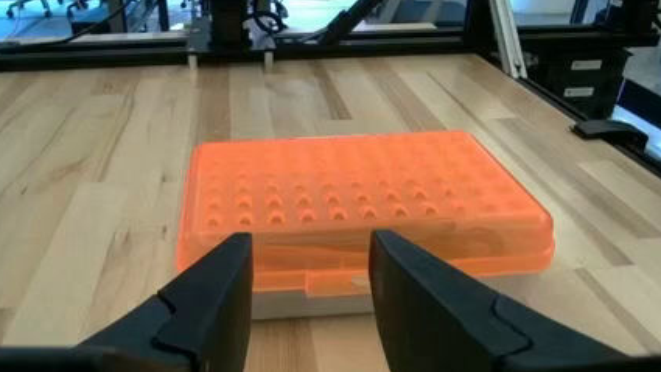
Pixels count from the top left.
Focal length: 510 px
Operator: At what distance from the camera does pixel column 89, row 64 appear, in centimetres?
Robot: Roughly 67.2 centimetres from the viewpoint.
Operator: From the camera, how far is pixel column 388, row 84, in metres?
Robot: The depth is 0.644 metres.
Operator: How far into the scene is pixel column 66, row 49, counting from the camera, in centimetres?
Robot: Depth: 68.9 centimetres.
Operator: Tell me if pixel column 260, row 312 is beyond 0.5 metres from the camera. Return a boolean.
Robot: false
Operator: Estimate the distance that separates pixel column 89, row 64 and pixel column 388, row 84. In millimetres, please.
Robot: That's roughly 416 millimetres.
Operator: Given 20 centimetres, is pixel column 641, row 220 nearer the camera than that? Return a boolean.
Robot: false
